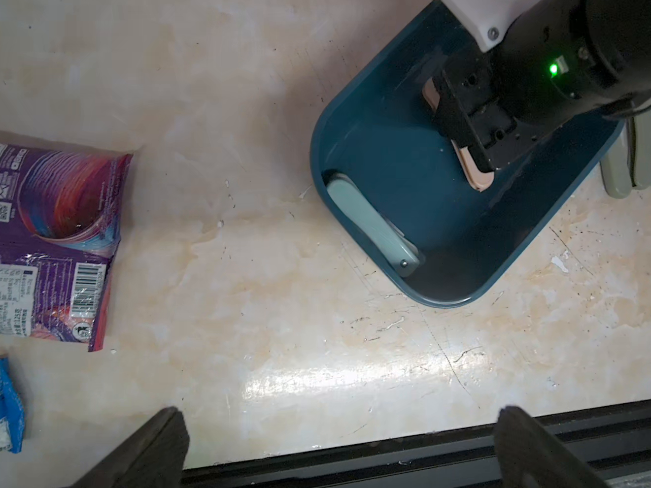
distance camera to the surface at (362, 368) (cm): 28.2
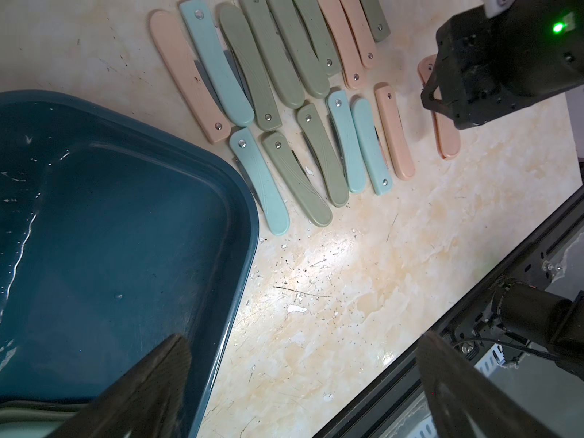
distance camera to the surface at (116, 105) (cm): 18.9
